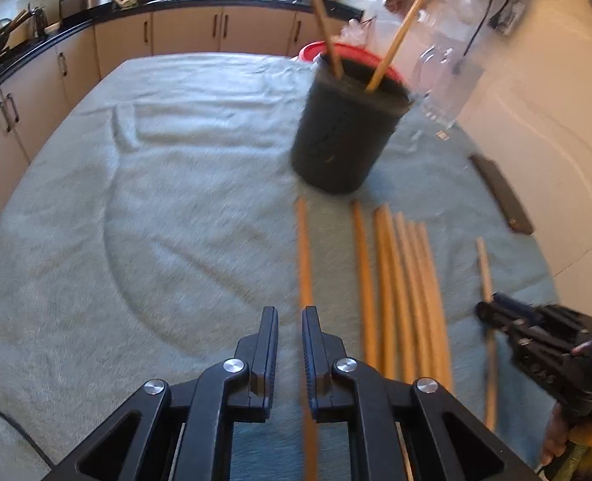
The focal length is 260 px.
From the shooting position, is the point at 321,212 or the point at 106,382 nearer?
the point at 106,382

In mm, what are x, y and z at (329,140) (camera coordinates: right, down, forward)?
(25, -74, 182)

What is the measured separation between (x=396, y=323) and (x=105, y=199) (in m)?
0.243

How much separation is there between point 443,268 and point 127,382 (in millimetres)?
254

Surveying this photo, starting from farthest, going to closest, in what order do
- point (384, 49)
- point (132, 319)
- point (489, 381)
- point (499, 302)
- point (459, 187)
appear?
1. point (384, 49)
2. point (459, 187)
3. point (499, 302)
4. point (489, 381)
5. point (132, 319)

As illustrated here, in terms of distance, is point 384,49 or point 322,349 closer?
point 322,349

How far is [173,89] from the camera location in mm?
281

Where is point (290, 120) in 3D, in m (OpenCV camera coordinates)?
(-0.006, -0.139, 0.279)

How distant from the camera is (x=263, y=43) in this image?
1063 millimetres

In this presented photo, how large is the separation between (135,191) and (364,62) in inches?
8.74

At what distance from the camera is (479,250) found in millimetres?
234

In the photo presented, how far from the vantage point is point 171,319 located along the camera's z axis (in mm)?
136

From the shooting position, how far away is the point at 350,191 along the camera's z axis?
228 mm

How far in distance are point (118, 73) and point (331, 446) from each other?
55.7cm

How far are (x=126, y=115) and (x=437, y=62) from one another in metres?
0.515

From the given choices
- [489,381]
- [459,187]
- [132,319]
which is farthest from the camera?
[459,187]

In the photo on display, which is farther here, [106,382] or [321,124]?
[321,124]

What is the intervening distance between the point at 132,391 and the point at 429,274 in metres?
0.227

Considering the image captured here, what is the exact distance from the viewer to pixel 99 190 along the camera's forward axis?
0.172 meters

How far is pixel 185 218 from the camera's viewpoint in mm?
177

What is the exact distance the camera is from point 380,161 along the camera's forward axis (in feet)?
0.896

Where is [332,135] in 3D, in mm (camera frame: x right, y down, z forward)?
(26, -77, 178)

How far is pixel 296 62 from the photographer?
415 millimetres
